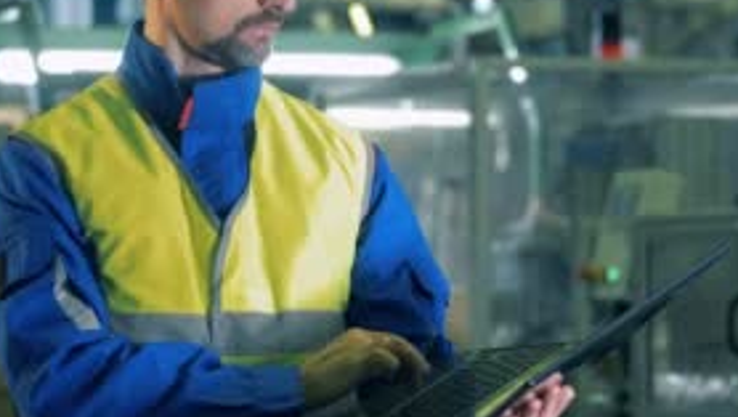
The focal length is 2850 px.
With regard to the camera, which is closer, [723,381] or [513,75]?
[723,381]

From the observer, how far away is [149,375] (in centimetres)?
289

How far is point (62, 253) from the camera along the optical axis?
2951 mm

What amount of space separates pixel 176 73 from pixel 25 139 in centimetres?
18

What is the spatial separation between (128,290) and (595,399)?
4521 millimetres

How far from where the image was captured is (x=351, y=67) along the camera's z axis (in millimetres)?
7975

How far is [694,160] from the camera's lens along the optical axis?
798 cm

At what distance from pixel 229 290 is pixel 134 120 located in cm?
21

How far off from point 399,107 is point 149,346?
5293mm

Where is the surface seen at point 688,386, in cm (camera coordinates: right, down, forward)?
(77, 43, 682)

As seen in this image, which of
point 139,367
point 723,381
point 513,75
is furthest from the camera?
point 513,75

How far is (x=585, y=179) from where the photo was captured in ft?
26.3

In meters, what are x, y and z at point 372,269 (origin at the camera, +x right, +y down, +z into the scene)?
(0.00, 0.07, 3.12)

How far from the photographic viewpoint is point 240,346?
3028 millimetres

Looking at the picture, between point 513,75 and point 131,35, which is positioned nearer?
point 131,35

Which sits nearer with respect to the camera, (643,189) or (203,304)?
(203,304)

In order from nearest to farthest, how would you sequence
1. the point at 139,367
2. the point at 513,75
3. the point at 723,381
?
1. the point at 139,367
2. the point at 723,381
3. the point at 513,75

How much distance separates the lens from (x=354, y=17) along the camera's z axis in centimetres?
869

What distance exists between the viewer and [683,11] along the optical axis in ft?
36.6

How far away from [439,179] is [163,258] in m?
5.07

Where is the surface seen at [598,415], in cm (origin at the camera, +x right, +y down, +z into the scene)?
(59, 54, 736)

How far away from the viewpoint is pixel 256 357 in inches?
120

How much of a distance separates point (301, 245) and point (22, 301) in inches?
12.3
